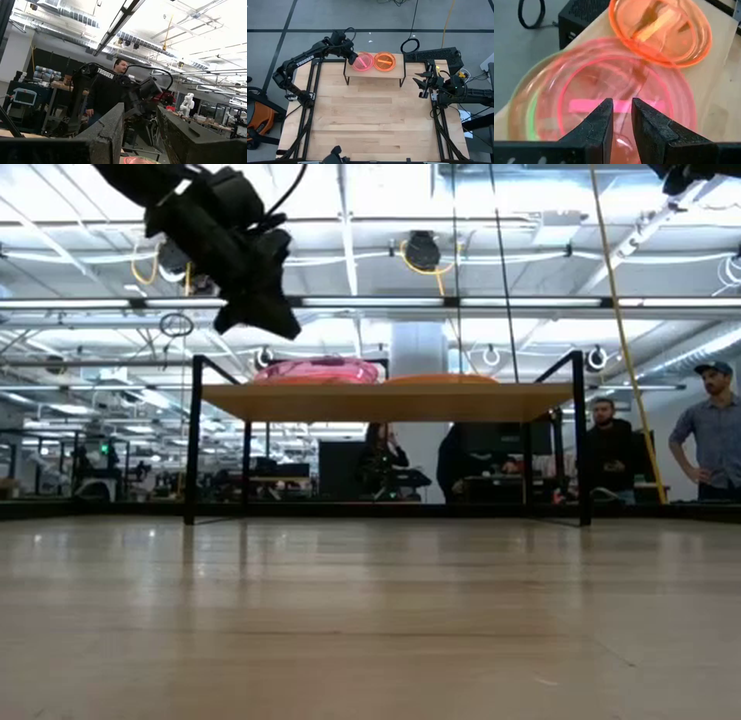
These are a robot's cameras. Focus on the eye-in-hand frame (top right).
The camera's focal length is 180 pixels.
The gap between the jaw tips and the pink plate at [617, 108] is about 0.082 m.
